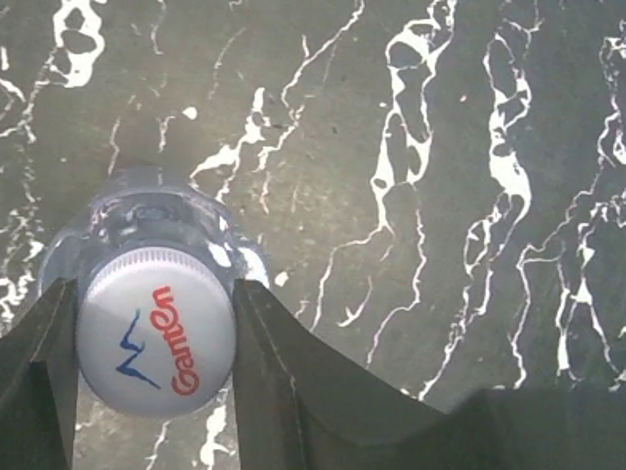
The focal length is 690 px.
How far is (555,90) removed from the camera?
0.361 m

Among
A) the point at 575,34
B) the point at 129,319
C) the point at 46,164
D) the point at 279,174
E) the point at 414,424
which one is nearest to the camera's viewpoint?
the point at 414,424

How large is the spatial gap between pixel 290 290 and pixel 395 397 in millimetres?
257

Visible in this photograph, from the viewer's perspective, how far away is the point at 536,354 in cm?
37.3

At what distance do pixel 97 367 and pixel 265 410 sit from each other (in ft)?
0.152

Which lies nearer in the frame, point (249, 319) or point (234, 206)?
point (249, 319)

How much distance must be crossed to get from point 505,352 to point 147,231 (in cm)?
27.0

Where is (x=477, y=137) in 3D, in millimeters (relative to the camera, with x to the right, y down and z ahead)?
(77, -47, 355)

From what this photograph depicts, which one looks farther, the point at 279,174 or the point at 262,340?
the point at 279,174

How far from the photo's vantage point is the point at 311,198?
0.339m

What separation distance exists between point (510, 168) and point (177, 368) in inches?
10.38

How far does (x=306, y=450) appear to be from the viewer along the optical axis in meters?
0.074

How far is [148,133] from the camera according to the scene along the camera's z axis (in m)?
0.317

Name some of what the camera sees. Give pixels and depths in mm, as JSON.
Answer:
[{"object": "white cap", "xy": [155, 335], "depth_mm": 130}]

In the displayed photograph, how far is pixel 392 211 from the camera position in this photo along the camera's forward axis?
349 millimetres

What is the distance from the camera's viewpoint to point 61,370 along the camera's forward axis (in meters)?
0.106

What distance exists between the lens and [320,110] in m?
0.335

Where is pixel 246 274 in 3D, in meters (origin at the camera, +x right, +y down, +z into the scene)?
(-0.015, 0.009, 0.153)
